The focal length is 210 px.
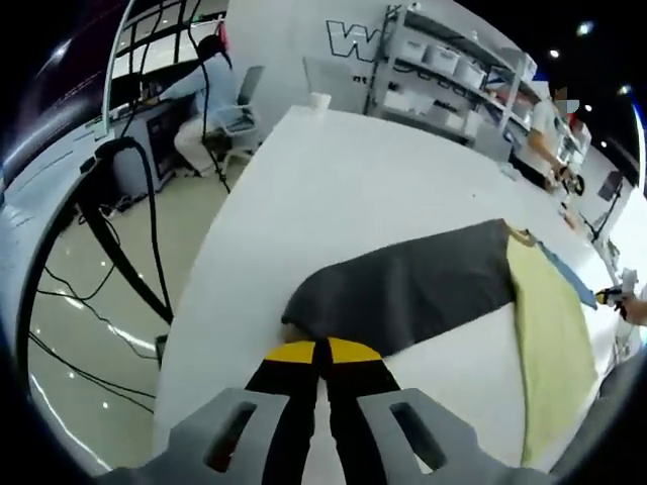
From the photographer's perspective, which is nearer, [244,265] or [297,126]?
[244,265]

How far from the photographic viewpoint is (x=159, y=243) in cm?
110.5

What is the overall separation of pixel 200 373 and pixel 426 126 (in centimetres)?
282.0

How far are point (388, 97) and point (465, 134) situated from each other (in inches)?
37.00

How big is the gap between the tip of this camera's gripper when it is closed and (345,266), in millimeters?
82

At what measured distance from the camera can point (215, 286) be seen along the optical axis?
0.175m

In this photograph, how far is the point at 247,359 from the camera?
0.450 feet

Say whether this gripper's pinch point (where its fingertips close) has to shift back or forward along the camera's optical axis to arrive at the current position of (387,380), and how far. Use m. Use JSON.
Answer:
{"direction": "back", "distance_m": 0.056}

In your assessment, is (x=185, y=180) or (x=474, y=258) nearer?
(x=474, y=258)

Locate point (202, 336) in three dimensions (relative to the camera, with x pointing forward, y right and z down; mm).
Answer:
(140, -101, 77)

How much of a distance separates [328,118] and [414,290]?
2.186 ft

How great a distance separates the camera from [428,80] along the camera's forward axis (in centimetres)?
181.4

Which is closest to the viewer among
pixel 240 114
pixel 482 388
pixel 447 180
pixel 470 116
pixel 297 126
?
pixel 482 388

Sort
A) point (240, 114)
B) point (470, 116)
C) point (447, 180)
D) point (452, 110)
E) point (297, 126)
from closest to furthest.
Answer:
point (447, 180) → point (297, 126) → point (240, 114) → point (470, 116) → point (452, 110)

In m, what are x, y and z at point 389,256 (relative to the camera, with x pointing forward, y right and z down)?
(0.220, 0.065, 0.015)

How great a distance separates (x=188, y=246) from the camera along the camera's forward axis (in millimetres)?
1139

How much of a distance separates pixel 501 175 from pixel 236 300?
1.068 m

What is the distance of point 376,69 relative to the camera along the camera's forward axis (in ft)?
5.738

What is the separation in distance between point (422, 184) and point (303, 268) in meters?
0.309

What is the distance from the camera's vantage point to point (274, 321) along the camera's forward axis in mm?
163

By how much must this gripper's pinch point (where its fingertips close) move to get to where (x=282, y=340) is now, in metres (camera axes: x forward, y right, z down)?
(0.029, -0.033, 0.026)

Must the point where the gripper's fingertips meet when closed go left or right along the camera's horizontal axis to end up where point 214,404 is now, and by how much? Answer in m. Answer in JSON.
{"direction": "left", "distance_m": 0.034}

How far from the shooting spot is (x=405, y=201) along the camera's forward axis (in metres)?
0.326

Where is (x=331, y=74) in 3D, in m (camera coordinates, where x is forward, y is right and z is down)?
(0.841, 0.017, -0.846)

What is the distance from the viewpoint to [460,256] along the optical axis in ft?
0.786

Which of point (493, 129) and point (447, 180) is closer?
point (447, 180)

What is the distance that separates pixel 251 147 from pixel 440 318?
77.99 inches
